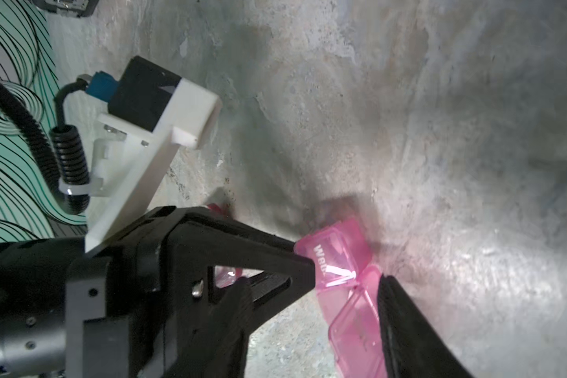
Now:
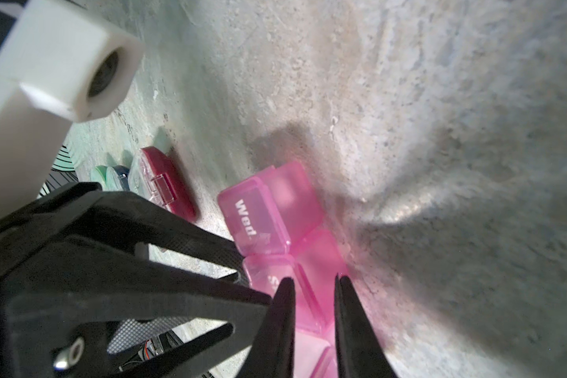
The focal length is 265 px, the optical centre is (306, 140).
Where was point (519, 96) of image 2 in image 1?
[476, 184]
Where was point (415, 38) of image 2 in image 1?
[422, 150]
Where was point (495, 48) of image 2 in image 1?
[462, 160]
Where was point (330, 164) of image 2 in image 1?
[370, 218]
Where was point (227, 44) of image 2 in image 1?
[296, 137]
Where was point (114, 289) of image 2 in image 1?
moved
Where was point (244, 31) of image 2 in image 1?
[311, 131]
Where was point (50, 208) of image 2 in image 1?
moved
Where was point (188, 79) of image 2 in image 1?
[256, 155]
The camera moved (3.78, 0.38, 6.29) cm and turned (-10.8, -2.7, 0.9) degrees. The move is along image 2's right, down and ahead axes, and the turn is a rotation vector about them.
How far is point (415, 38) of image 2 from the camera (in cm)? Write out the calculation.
Match in image 1: (422, 150)
Lens distortion: small, but non-square pixels can throw off triangulation
Estimated depth ≈ 7.1 cm
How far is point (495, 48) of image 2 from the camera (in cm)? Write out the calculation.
Match in image 1: (462, 160)
Lens distortion: small, but non-square pixels can throw off triangulation
Estimated depth ≈ 6.1 cm
